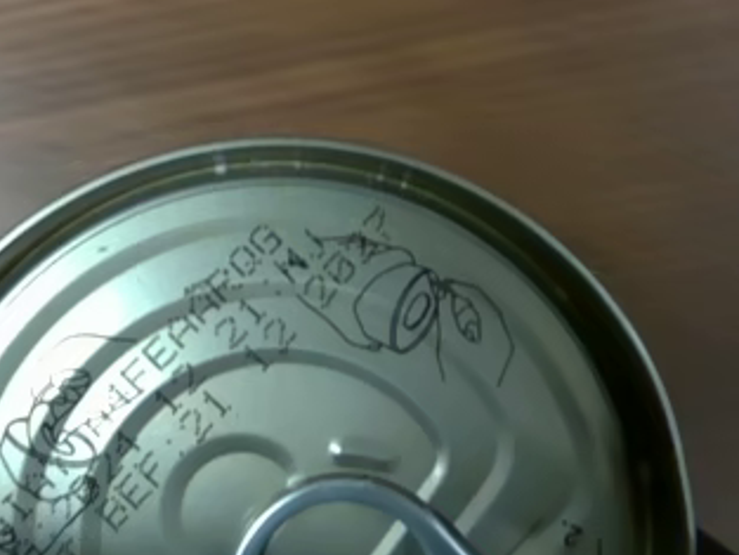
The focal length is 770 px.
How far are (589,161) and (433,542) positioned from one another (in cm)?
5.7

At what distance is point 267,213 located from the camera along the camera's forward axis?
0.252 feet

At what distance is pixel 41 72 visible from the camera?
9.6 centimetres

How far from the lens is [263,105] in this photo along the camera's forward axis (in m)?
0.10

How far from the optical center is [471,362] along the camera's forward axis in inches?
3.10

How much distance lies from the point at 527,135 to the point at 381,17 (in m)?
0.03

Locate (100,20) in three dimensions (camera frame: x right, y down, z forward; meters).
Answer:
(-0.036, -0.034, 0.097)

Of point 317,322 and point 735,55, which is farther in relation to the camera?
point 735,55

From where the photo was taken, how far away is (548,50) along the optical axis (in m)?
0.11

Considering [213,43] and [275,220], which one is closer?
[275,220]

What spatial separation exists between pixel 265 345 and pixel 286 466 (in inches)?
0.47

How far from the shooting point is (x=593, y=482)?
81mm

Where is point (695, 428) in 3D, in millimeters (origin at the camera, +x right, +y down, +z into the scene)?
(45, 21, 113)

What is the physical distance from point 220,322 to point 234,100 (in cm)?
3.8

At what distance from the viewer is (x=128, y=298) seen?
0.245 feet

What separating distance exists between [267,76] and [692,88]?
0.194 feet

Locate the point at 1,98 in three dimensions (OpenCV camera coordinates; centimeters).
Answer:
(-4.8, -2.4, 9.5)

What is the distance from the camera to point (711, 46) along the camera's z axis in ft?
0.36

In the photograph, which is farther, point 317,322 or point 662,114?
point 662,114

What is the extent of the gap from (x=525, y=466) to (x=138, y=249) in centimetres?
4.5

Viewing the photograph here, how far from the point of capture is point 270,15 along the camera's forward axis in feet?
0.33
